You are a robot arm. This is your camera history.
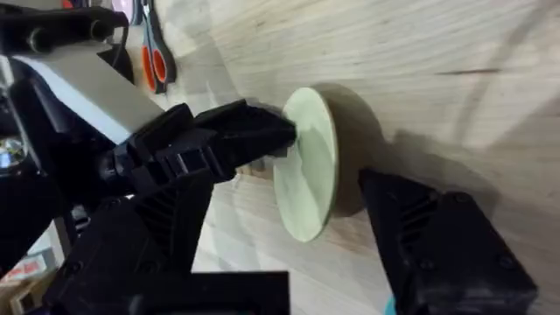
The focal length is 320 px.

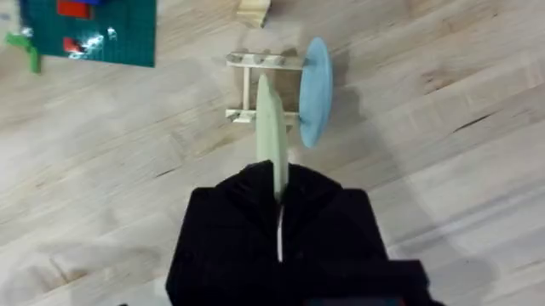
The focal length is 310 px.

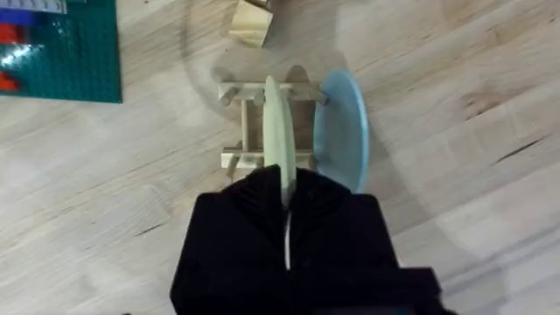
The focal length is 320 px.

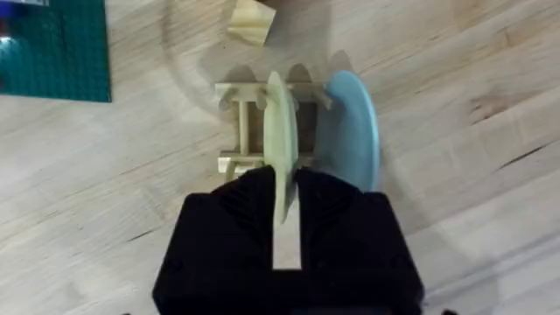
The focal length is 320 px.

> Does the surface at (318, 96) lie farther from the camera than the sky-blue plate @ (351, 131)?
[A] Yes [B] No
A
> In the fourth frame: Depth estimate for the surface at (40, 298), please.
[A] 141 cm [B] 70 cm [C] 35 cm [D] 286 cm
C
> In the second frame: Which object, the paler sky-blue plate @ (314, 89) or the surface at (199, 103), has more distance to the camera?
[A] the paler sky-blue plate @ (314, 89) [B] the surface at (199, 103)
B
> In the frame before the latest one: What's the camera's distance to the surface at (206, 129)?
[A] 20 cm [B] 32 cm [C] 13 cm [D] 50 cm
B
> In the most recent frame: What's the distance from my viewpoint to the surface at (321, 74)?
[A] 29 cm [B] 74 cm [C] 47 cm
A
